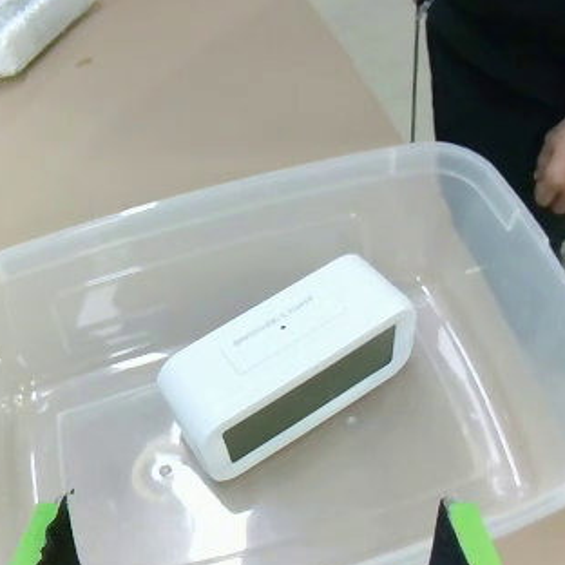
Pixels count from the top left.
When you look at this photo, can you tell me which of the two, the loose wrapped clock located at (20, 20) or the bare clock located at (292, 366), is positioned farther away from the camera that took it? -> The loose wrapped clock is further away.
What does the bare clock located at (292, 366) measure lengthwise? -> 13.3cm.
